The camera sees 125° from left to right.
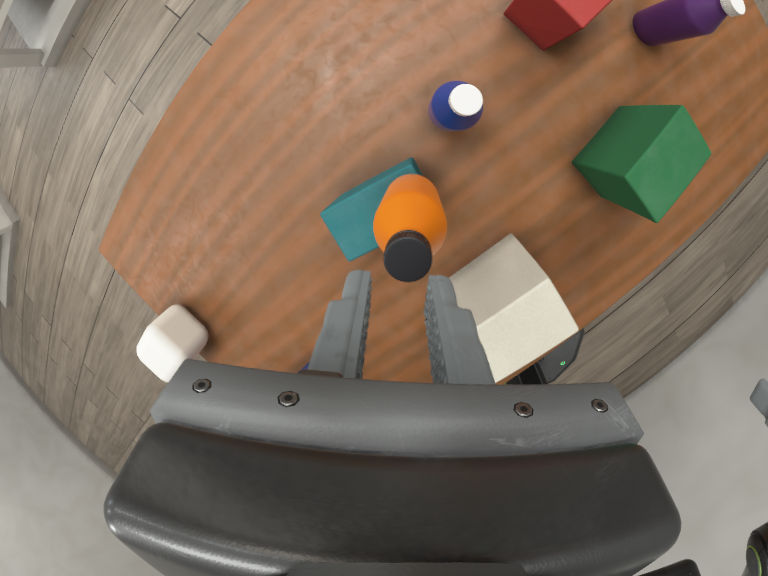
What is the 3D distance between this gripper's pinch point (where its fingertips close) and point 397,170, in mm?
302

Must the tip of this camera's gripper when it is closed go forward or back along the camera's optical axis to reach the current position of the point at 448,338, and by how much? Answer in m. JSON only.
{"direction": "back", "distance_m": 0.049}

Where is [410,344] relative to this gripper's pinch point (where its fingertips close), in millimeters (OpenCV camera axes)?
(46, 111, 533)

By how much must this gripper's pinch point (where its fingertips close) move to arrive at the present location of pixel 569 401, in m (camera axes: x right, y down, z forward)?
(0.036, 0.025, -0.093)

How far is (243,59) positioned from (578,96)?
1.882 feet

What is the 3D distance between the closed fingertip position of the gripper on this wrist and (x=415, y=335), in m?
0.533

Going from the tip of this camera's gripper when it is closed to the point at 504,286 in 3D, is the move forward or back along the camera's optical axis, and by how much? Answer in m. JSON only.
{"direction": "forward", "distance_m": 0.300}

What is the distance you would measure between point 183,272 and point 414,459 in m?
0.759

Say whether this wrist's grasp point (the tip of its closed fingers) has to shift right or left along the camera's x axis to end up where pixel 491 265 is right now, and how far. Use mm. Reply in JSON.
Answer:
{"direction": "right", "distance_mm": 164}

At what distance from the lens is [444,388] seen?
75mm

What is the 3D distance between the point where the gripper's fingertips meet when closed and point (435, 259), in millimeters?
462

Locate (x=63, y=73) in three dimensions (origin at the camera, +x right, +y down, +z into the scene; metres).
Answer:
(-1.812, -1.213, 1.119)

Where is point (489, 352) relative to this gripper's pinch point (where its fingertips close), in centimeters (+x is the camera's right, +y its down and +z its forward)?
(13.5, 8.5, 28.9)

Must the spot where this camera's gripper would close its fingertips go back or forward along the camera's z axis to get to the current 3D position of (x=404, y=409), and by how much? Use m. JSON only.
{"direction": "back", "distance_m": 0.095}

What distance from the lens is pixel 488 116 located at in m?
0.502

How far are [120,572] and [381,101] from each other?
4.653 m

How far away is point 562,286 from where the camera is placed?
2.012 feet

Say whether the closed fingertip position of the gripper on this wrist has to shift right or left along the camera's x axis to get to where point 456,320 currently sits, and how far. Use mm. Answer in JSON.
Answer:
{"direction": "right", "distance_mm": 19}

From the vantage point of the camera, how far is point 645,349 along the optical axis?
60.34 inches

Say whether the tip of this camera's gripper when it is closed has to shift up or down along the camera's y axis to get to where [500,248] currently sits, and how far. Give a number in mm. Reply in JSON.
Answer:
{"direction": "up", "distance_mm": 68}
